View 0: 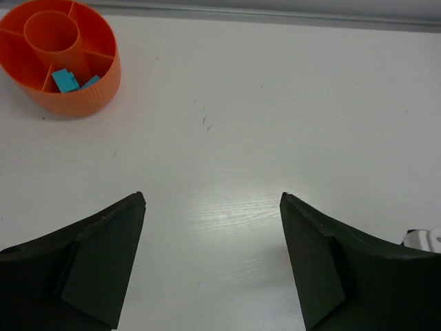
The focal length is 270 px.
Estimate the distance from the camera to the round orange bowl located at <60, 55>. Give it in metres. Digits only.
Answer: 0.340
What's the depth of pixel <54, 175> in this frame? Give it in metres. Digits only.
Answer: 0.407
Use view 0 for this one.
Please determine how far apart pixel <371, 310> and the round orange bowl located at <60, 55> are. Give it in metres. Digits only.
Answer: 0.407
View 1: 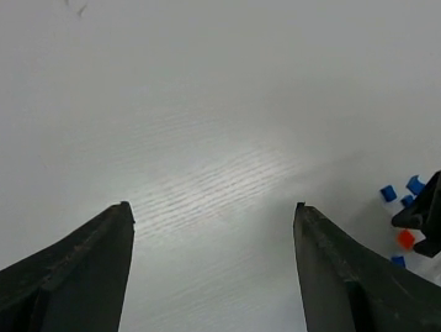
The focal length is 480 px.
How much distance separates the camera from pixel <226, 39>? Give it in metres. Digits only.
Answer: 0.482
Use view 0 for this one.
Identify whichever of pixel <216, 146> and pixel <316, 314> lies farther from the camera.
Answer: pixel <216, 146>
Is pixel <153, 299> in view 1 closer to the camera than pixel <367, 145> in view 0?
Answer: Yes.
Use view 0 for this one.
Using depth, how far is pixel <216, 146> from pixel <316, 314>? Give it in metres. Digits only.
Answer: 0.399
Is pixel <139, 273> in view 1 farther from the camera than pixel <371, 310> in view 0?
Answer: Yes.
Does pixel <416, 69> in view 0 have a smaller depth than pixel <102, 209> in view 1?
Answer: No.
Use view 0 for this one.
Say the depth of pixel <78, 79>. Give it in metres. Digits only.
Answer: 0.392
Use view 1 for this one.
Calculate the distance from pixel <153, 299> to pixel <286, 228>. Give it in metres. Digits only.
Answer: 0.140
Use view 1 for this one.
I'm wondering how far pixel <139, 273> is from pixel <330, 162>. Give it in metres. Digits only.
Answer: 0.223
